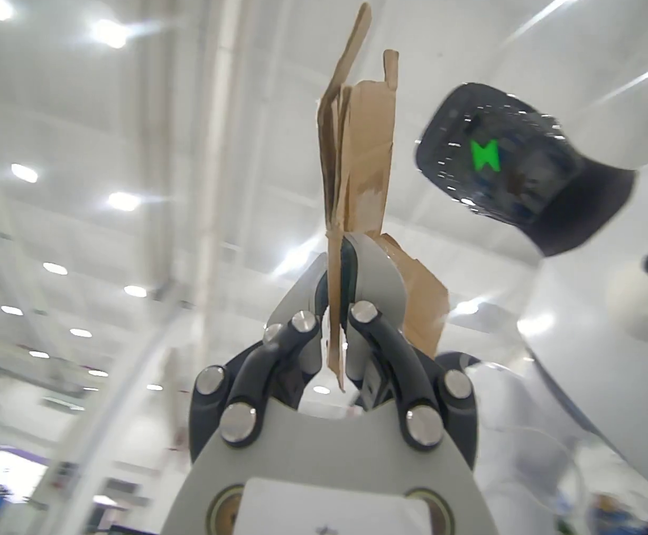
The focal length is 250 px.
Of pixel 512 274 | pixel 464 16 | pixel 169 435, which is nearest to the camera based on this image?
pixel 464 16

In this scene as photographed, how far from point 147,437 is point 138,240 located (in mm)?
4852

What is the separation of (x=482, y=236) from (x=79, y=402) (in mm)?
8743

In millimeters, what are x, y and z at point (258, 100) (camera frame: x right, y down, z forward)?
(-890, -2348, 3343)

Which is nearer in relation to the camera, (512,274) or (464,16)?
(464,16)

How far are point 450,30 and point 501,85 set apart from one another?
100.0 cm

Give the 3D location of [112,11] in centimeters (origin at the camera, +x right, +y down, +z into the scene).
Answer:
(-265.6, -316.8, 260.6)

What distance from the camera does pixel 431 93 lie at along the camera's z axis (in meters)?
3.181

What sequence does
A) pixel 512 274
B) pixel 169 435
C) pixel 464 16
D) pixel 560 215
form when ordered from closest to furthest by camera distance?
pixel 560 215 → pixel 464 16 → pixel 512 274 → pixel 169 435

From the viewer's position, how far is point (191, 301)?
655.4 centimetres

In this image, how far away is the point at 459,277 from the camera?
4792mm

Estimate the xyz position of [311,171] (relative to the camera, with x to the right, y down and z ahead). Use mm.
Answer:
(-162, -1560, 3965)

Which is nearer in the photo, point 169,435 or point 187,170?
point 187,170

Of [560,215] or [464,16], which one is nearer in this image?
[560,215]

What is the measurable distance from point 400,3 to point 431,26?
0.460m

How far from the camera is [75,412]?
16.539 ft

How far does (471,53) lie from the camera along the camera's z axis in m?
2.859

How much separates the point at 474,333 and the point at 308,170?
4.695 meters

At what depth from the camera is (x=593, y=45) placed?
2588mm

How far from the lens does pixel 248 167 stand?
4004 mm

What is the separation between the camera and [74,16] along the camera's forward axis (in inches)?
100.94

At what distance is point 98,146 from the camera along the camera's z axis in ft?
11.649

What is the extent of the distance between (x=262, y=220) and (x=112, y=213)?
263.2 cm
